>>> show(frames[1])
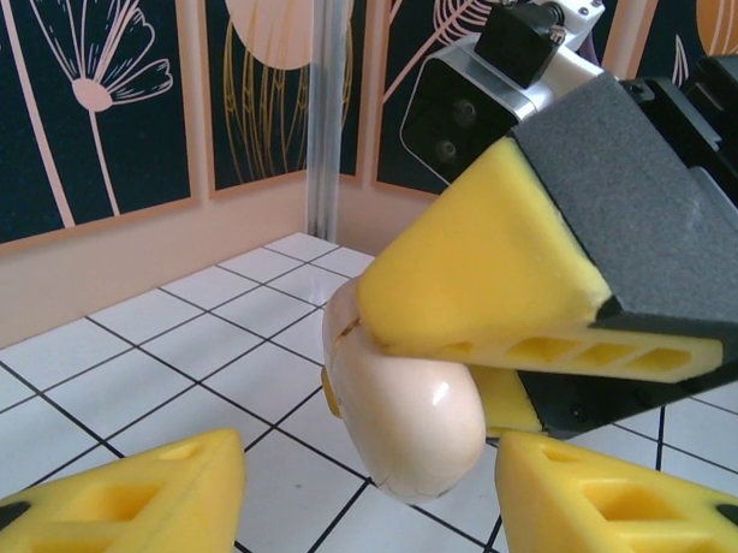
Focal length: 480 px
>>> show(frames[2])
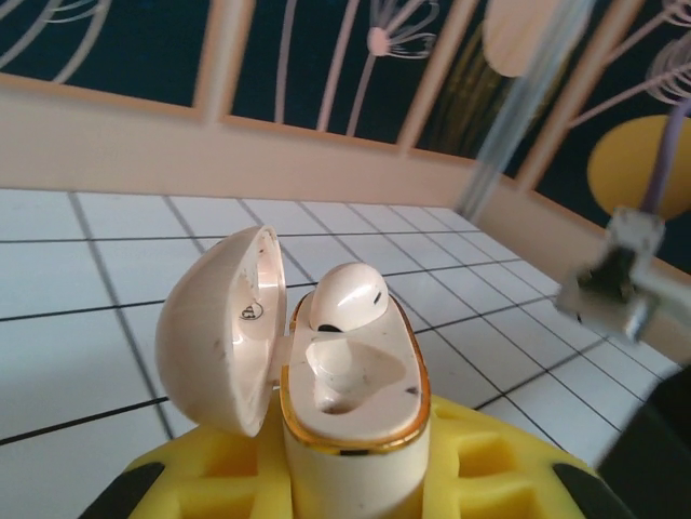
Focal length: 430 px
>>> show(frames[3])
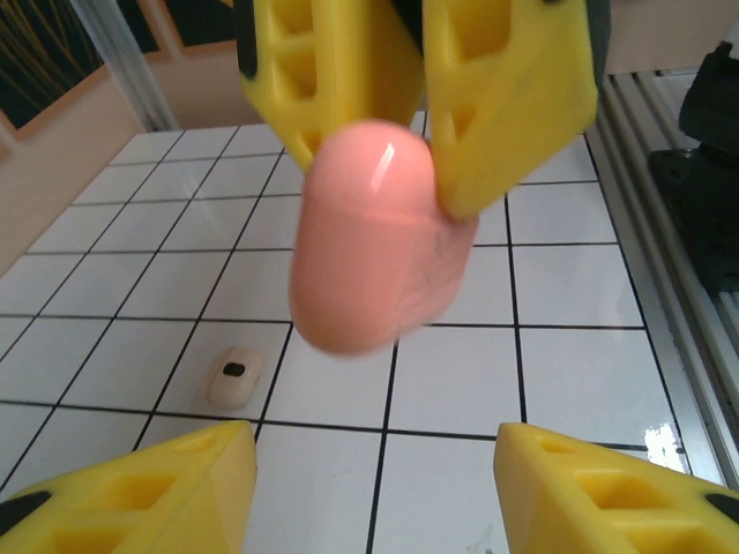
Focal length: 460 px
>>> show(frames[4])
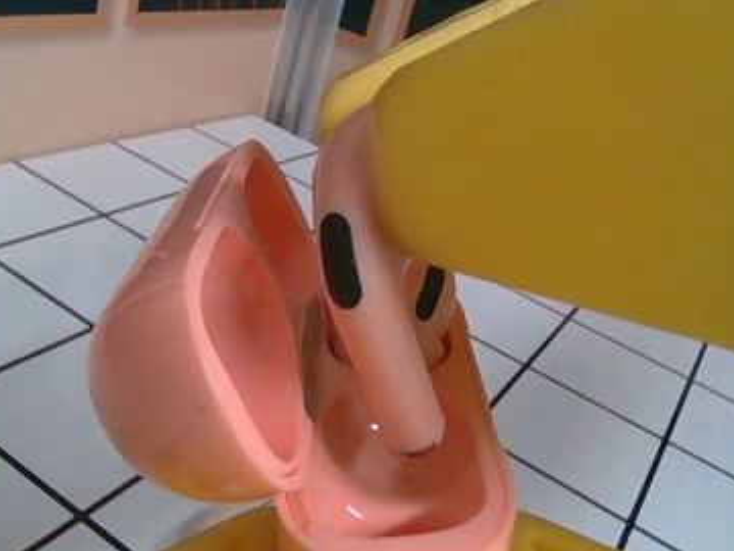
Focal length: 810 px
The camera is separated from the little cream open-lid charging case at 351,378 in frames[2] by 7.1 cm.
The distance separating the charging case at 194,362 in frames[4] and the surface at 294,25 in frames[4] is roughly 82.3 cm.
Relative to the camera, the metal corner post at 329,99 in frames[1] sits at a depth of 79.4 cm.
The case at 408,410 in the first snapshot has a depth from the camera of 8.1 cm.
